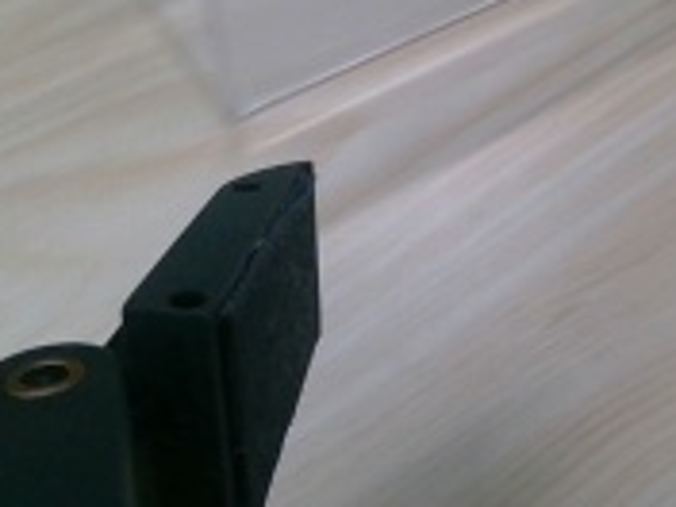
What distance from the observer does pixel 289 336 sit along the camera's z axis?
9.6 cm

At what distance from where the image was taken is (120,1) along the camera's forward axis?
0.637 feet

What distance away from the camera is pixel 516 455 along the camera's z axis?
13.8cm

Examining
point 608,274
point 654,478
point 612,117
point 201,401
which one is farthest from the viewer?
point 612,117

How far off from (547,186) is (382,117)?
1.49 inches

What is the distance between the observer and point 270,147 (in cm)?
17.2

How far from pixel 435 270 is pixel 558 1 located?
0.080 metres

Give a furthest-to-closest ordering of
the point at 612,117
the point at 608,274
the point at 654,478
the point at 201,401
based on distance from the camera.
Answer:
the point at 612,117 → the point at 608,274 → the point at 654,478 → the point at 201,401

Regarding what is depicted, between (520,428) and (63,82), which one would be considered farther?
(63,82)

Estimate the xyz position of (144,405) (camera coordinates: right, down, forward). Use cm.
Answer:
(-1.7, 1.4, 7.9)

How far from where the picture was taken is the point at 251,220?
9.2 cm

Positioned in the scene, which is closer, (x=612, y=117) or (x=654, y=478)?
(x=654, y=478)

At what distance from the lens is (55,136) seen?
0.175m

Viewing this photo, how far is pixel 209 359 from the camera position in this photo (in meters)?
0.076

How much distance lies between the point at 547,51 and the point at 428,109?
33 mm

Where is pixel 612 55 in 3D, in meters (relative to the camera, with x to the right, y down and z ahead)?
(0.064, -0.046, 0.184)

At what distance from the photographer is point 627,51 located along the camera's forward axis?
18.4cm

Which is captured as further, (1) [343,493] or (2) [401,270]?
(2) [401,270]

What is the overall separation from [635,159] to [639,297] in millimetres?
34

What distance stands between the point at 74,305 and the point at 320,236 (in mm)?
45

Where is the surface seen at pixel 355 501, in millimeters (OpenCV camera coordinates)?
(3, 40, 136)

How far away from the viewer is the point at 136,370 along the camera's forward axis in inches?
3.08

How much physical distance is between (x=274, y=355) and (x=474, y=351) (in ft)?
0.216
